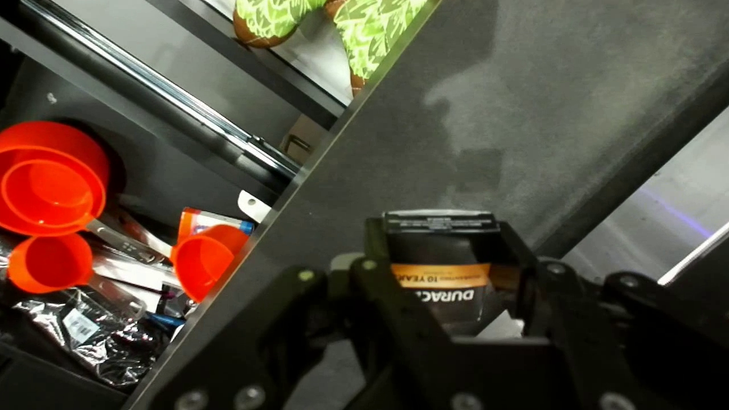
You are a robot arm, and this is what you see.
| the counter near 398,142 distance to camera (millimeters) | 262 |
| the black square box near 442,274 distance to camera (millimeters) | 157 |
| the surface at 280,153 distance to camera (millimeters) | 381 |
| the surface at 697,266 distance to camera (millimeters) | 198 |
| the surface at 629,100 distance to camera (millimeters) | 258 |
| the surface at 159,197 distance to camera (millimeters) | 412 |
